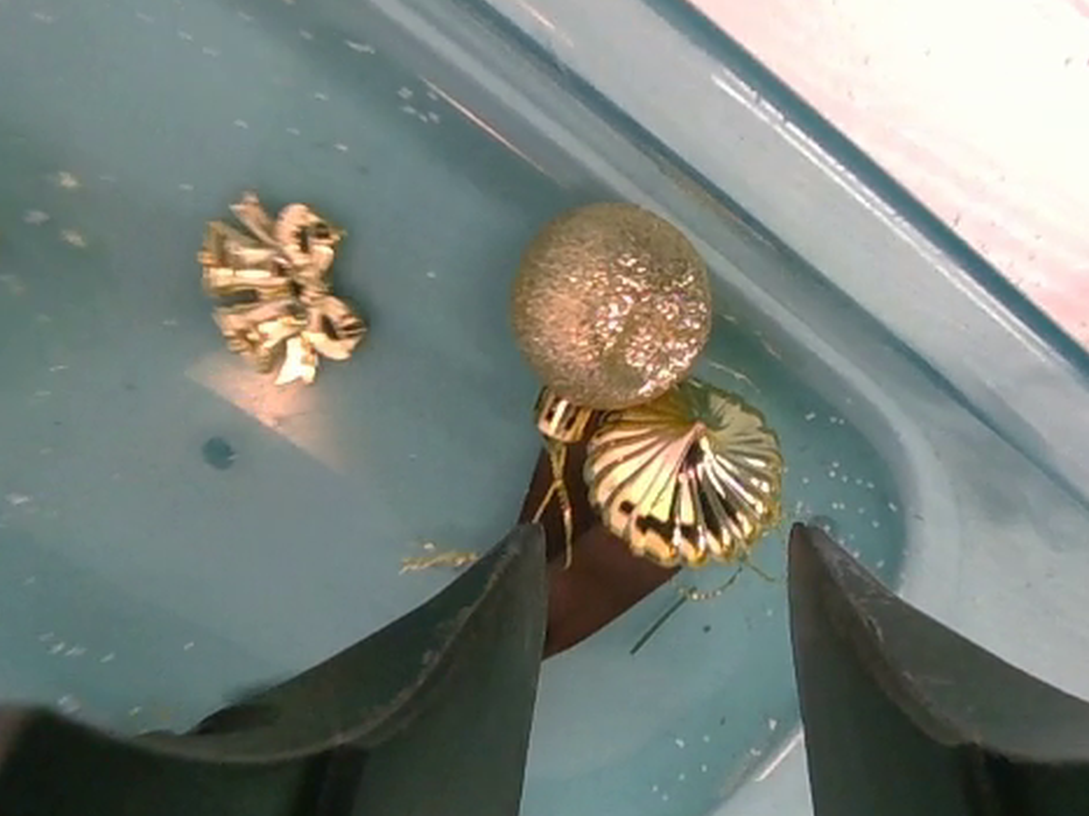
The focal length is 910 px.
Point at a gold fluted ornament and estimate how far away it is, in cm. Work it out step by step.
Pixel: (682, 474)
Edge pixels: (584, 474), (782, 474)
Size in the image = 782 - 584 = 198 px
Real size ≈ 3.8 cm
Depth = focal length × real size / size in the image = 910 × 3.8 / 198 = 17.5 cm
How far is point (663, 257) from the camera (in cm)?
16.2
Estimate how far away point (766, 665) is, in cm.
22.2
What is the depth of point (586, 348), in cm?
16.2
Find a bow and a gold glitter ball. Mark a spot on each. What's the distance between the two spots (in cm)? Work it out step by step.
Bow: pixel (273, 264), depth ≈ 18.4 cm
Gold glitter ball: pixel (614, 285), depth ≈ 15.9 cm
Gap in the image plane ≈ 7.2 cm
Depth gap = 18.4 - 15.9 = 2.5 cm
Total distance = √(gap in the image plane² + depth gap²) = √(7.2² + 2.5²) = 7.6 cm
